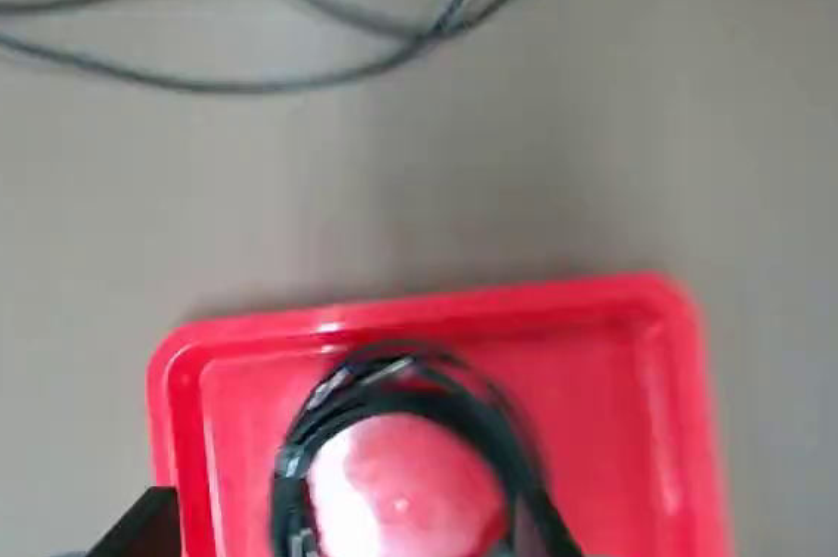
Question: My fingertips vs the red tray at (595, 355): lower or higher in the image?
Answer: lower

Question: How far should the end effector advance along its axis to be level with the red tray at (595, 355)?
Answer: 21.4 cm

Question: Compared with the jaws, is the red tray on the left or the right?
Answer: right

